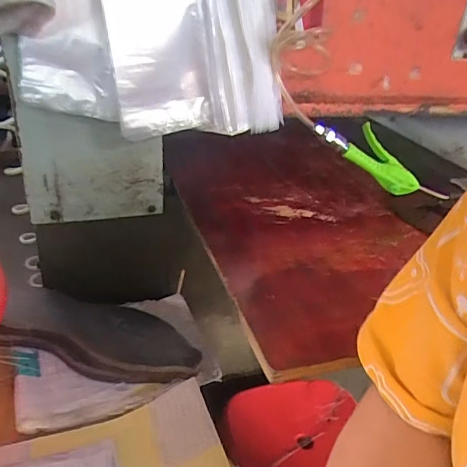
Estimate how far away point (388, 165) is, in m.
0.650
